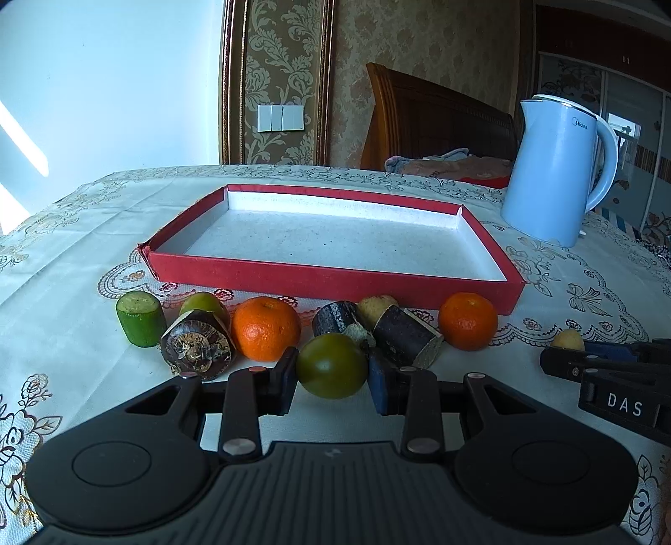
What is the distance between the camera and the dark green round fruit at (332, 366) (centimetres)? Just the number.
13.3
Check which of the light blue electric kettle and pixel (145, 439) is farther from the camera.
light blue electric kettle
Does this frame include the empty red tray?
Yes.
